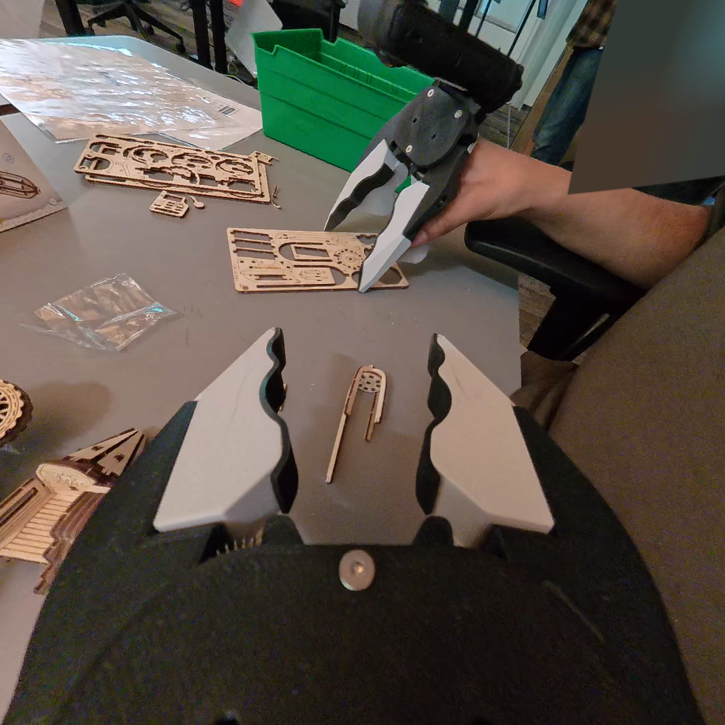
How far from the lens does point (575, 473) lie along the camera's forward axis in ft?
0.233

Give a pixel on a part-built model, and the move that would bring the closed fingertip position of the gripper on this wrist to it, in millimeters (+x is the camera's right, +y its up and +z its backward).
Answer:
(51, 506), offset (-134, -76, 22)

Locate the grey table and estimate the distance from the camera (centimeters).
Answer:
(451, 313), 31.1 centimeters

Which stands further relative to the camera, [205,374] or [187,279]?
[187,279]

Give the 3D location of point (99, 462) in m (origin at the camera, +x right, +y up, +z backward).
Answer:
(-0.115, -0.044, -0.133)

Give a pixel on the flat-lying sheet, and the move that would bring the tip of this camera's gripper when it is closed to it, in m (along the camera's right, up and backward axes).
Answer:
(298, 267), offset (-0.061, 0.077, -0.138)

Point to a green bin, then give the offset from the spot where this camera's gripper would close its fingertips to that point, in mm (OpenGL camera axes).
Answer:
[325, 102], offset (-46, 314, -231)

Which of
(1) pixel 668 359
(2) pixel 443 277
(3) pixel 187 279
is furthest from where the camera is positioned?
(2) pixel 443 277

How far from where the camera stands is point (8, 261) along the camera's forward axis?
0.215 meters

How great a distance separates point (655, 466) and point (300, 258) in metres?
0.299

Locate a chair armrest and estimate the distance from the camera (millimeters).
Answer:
(549, 267), 303 millimeters

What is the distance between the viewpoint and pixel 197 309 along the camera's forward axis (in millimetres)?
234

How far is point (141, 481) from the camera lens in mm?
68

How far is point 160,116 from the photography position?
0.394m

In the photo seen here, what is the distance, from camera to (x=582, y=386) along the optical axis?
23.8cm

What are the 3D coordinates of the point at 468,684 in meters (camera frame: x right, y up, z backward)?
(0.014, -0.042, -0.039)

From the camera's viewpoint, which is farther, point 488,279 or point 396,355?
point 488,279

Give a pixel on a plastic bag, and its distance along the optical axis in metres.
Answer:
(98, 310), 0.207 metres

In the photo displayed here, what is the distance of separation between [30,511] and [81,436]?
0.045m

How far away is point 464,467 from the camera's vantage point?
72mm

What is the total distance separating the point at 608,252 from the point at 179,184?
17.09 inches

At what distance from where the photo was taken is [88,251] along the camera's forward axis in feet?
0.782

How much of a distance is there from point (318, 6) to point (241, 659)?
3.592 metres
